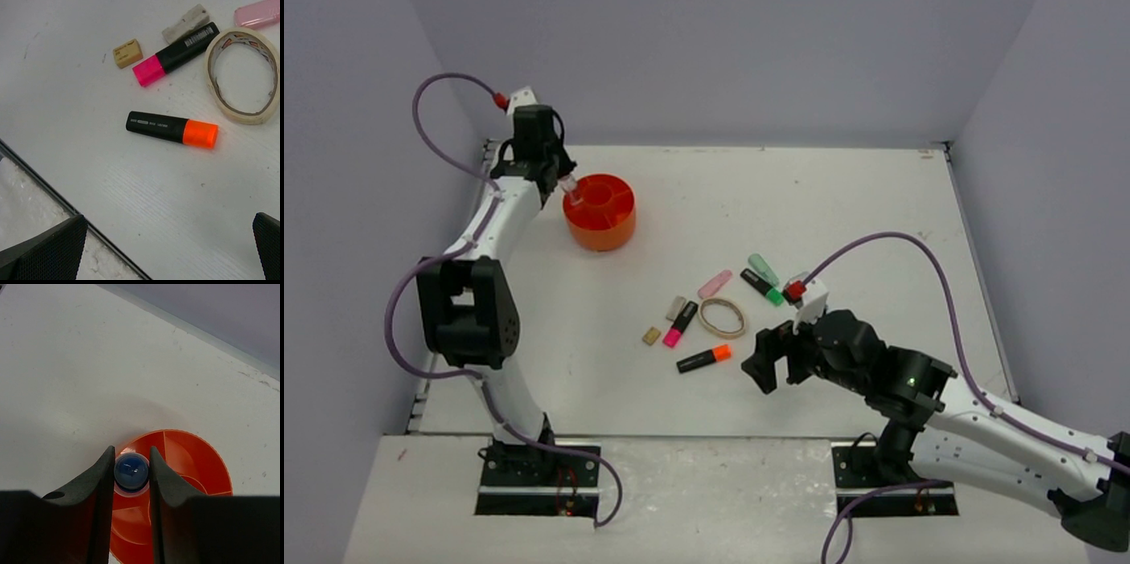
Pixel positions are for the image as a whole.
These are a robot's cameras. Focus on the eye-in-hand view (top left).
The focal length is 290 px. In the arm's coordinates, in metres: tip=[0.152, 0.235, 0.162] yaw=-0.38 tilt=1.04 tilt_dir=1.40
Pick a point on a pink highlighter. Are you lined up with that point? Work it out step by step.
Pink highlighter: at (177, 52)
Spot straight below the gripper: (220, 215)
Error right in the picture ≈ -0.042 m
Error up in the picture ≈ 0.179 m
Picture right, in the arm's axes = (cos(yaw), sin(yaw)) = (cos(-0.38), sin(-0.38)) = (0.929, -0.371)
Picture up, in the arm's axes = (-sin(yaw), cos(yaw)) = (0.371, 0.929)
Move = error right · picture right + error up · picture up = -0.042 · (0.929, -0.371) + 0.179 · (0.371, 0.929) = (0.027, 0.182) m
Goal = tip + move = (0.152, 0.235) + (0.027, 0.182) = (0.179, 0.417) m
Distance to move = √(0.027² + 0.182²) = 0.184 m
Lined up (within 0.02 m)? 0.184 ≥ 0.02, so no
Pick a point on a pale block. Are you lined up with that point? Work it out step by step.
Pale block: at (186, 22)
Spot straight below the gripper: (220, 215)
Error right in the picture ≈ -0.033 m
Error up in the picture ≈ 0.217 m
Picture right, in the arm's axes = (cos(yaw), sin(yaw)) = (cos(-0.38), sin(-0.38)) = (0.929, -0.371)
Picture up, in the arm's axes = (-sin(yaw), cos(yaw)) = (0.371, 0.929)
Move = error right · picture right + error up · picture up = -0.033 · (0.929, -0.371) + 0.217 · (0.371, 0.929) = (0.050, 0.214) m
Goal = tip + move = (0.152, 0.235) + (0.050, 0.214) = (0.202, 0.449) m
Distance to move = √(0.050² + 0.214²) = 0.220 m
Lined up (within 0.02 m)? 0.220 ≥ 0.02, so no
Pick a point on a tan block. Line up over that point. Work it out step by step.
Tan block: at (127, 53)
Spot straight below the gripper: (220, 215)
Error right in the picture ≈ -0.106 m
Error up in the picture ≈ 0.192 m
Picture right, in the arm's axes = (cos(yaw), sin(yaw)) = (cos(-0.38), sin(-0.38)) = (0.929, -0.371)
Picture up, in the arm's axes = (-sin(yaw), cos(yaw)) = (0.371, 0.929)
Move = error right · picture right + error up · picture up = -0.106 · (0.929, -0.371) + 0.192 · (0.371, 0.929) = (-0.027, 0.218) m
Goal = tip + move = (0.152, 0.235) + (-0.027, 0.218) = (0.125, 0.453) m
Distance to move = √((-0.027)² + 0.218²) = 0.220 m
Lined up before moving (within 0.02 m)? 0.220 ≥ 0.02, so no
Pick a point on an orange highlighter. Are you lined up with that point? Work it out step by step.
Orange highlighter: at (171, 129)
Spot straight below the gripper: (220, 215)
Error right in the picture ≈ -0.049 m
Error up in the picture ≈ 0.090 m
Picture right, in the arm's axes = (cos(yaw), sin(yaw)) = (cos(-0.38), sin(-0.38)) = (0.929, -0.371)
Picture up, in the arm's axes = (-sin(yaw), cos(yaw)) = (0.371, 0.929)
Move = error right · picture right + error up · picture up = -0.049 · (0.929, -0.371) + 0.090 · (0.371, 0.929) = (-0.012, 0.102) m
Goal = tip + move = (0.152, 0.235) + (-0.012, 0.102) = (0.140, 0.337) m
Distance to move = √((-0.012)² + 0.102²) = 0.103 m
Lined up (within 0.02 m)? 0.103 ≥ 0.02, so no
